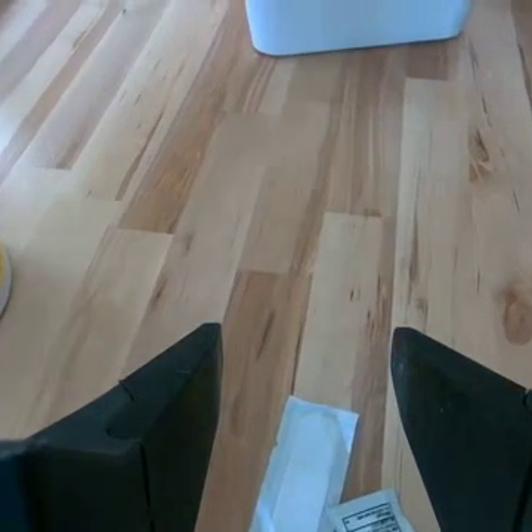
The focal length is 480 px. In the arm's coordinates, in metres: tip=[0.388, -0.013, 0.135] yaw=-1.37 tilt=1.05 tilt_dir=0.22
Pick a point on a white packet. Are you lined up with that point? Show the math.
White packet: pixel (305, 452)
Going straight down, the gripper lands at: (308, 502)
Gap right in the picture ≈ 0.000 m
Gap up in the picture ≈ 0.020 m
Picture right, in the arm's axes = (cos(yaw), sin(yaw)) = (cos(-1.37), sin(-1.37)) = (0.199, -0.980)
Picture up, in the arm's axes = (-sin(yaw), cos(yaw)) = (0.980, 0.199)
Move = gap right · picture right + gap up · picture up = 0.000 · (0.199, -0.980) + 0.020 · (0.980, 0.199) = (0.020, 0.004) m
New position = tip + move = (0.388, -0.013) + (0.020, 0.004) = (0.408, -0.009) m
Distance to move = √(0.020² + 0.004²) = 0.02040 m
Lined up (within 0.02 m)? 0.02040 ≥ 0.02, so no
